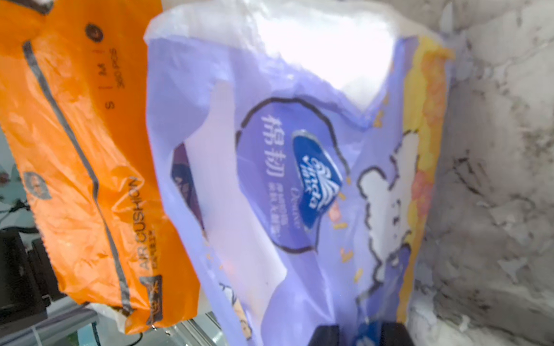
**Question:** What's the range from the camera to the point at column 296, row 40? A rough figure will do. Reply in plain English.
**Answer:** Roughly 8 cm from the viewpoint.

**Question:** the depth at the point at column 512, row 90? A rough figure will do. Reply in plain English.
**Answer:** Approximately 7 cm.

**Question:** The point at column 287, row 61 and the point at column 76, row 28: how much farther off is the second one? A rough figure will do. Reply in plain English.
**Answer:** Roughly 5 cm farther from the camera.

**Question:** Give the depth of the point at column 444, row 8 relative to the camera. A rough figure will do. Reply in plain English.
**Answer:** Depth: 8 cm.

**Question:** Need depth of the point at column 300, row 75 from the camera. A rough figure will do. Reply in plain English.
**Answer:** Somewhere near 8 cm.

